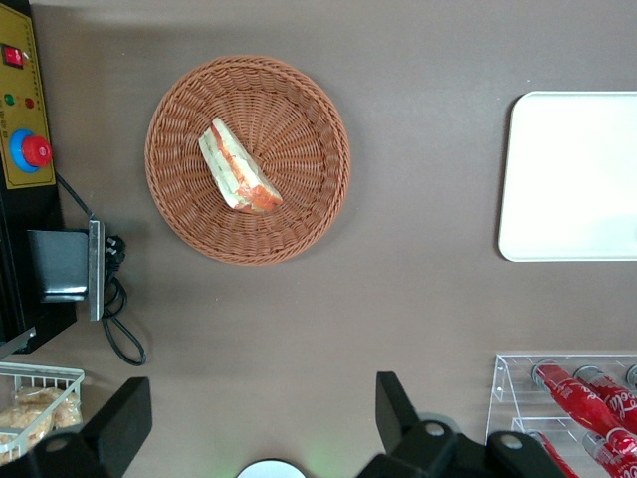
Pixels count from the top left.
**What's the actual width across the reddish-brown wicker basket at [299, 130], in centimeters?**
29.7 cm

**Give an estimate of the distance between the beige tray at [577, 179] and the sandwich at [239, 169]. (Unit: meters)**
0.530 m

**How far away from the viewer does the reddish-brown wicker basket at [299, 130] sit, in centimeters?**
About 58.5 cm.

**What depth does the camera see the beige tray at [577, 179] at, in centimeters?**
About 61.4 cm from the camera.

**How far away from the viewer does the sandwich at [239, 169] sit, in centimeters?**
51.4 cm or so.

